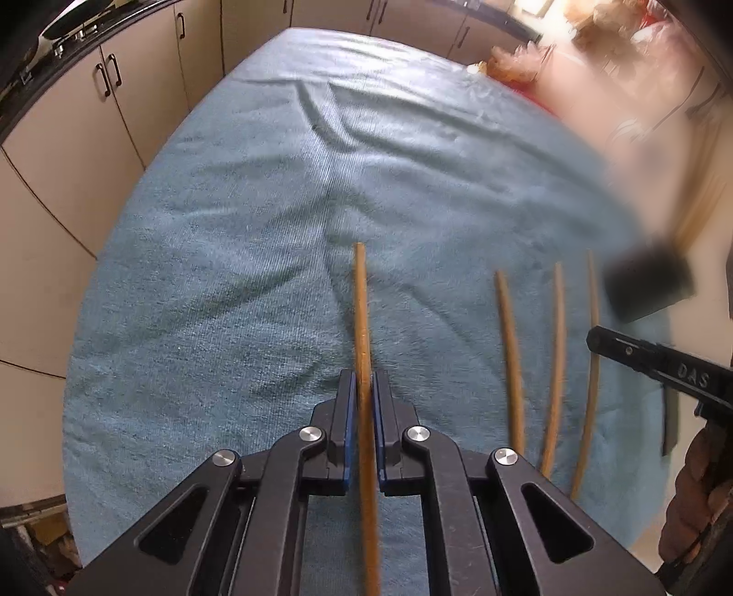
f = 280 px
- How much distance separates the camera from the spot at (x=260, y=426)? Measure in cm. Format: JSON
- {"result_cm": 11.6}
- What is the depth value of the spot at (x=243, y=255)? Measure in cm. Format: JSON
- {"result_cm": 14.0}
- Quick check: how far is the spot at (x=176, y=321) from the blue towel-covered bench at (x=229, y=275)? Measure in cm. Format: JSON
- {"result_cm": 3.7}
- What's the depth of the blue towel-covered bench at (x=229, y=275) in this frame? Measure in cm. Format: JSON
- {"result_cm": 13.4}
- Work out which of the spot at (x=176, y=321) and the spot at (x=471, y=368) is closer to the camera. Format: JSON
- {"result": "spot at (x=176, y=321)"}
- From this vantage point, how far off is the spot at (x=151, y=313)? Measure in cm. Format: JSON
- {"result_cm": 11.7}
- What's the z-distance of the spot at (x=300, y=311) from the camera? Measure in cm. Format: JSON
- {"result_cm": 13.8}
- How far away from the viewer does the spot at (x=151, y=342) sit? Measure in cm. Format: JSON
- {"result_cm": 11.3}
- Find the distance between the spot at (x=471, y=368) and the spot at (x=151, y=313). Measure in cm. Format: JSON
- {"result_cm": 17.8}
